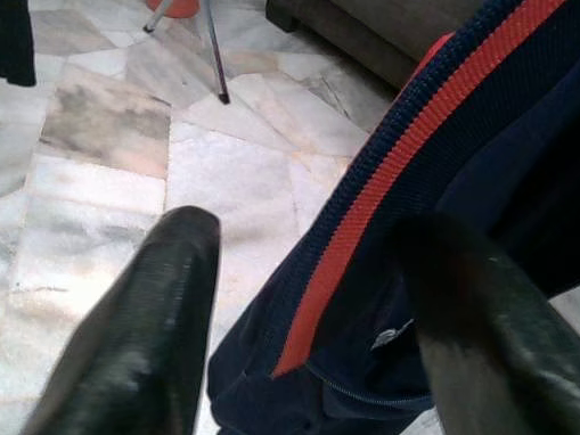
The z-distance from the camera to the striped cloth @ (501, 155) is 9.5 centimetres.
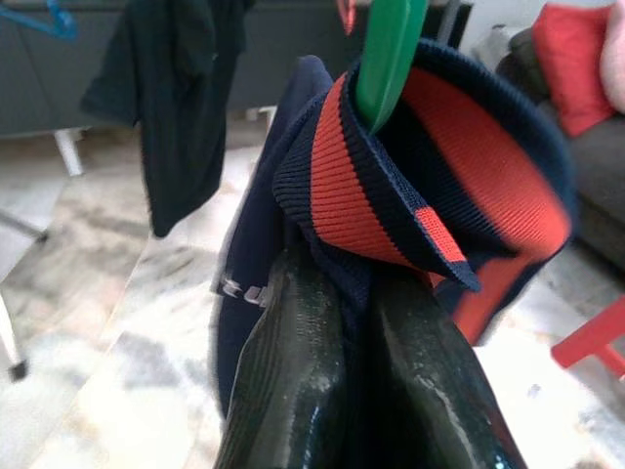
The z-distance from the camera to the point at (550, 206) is 7.1 centimetres.
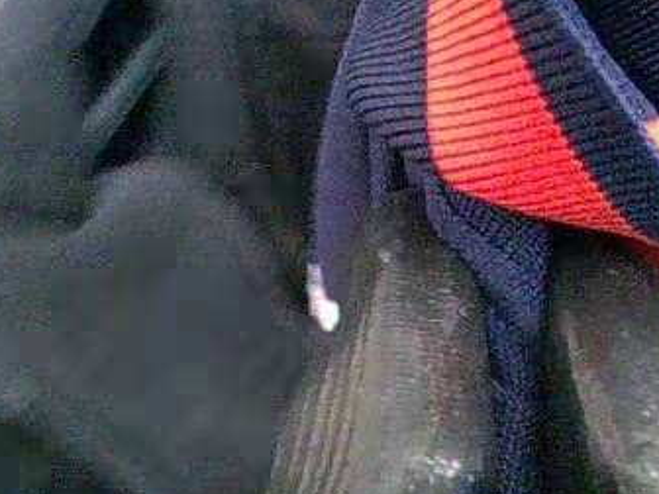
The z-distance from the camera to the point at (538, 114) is 5.9 centimetres.
